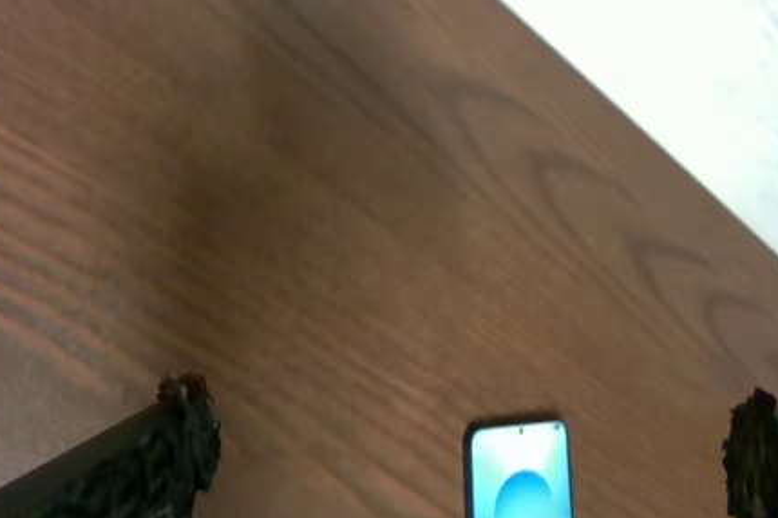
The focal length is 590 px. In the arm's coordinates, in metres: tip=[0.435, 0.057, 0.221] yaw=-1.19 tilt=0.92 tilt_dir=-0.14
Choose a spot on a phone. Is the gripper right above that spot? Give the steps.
Phone: at (516, 450)
Where the gripper would land: (199, 414)
Gap right in the picture ≈ 0.181 m
Gap up in the picture ≈ -0.019 m
Picture right, in the arm's axes = (cos(yaw), sin(yaw)) = (cos(-1.19), sin(-1.19)) = (0.372, -0.928)
Picture up, in the arm's axes = (-sin(yaw), cos(yaw)) = (0.928, 0.372)
Move = gap right × picture right + gap up × picture up = 0.181 × (0.372, -0.928) + (-0.019) × (0.928, 0.372) = (0.050, -0.175) m
New position = tip + move = (0.435, 0.057) + (0.050, -0.175) = (0.485, -0.118) m
Length of the move = √(0.050² + (-0.175)²) = 0.182 m
Lined up (within 0.02 m)? 0.182 ≥ 0.02, so no
